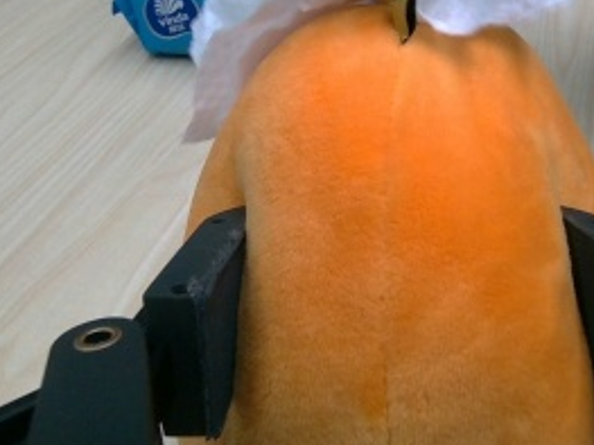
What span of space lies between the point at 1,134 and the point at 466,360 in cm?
30.1

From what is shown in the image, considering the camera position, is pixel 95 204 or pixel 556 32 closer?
pixel 95 204

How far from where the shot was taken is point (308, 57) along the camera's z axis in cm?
9.0

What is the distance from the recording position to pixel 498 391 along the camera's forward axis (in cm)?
6.4

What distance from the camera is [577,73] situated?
0.840 feet

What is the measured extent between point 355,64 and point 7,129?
0.270m

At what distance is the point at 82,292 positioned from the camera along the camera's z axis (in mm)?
211

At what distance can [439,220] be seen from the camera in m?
0.072

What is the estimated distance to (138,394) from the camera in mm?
57

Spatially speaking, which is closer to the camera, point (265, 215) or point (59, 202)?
point (265, 215)

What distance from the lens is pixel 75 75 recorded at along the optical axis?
1.059 ft

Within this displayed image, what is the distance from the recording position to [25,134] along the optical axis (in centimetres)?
28.9

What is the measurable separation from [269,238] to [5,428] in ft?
0.132

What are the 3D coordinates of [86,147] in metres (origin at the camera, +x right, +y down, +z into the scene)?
(-0.110, -0.040, 0.273)

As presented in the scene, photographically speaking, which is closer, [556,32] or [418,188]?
[418,188]

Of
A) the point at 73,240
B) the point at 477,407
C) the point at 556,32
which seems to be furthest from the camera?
the point at 556,32

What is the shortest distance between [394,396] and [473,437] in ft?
0.037

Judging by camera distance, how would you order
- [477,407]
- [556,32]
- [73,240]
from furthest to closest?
1. [556,32]
2. [73,240]
3. [477,407]

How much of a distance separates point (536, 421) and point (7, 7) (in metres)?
0.465

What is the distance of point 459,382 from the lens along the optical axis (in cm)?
6.5

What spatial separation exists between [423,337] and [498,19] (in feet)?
0.201

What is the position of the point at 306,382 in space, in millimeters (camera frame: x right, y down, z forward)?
(2, 23, 70)

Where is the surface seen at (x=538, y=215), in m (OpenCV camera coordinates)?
(0.040, -0.001, 0.077)
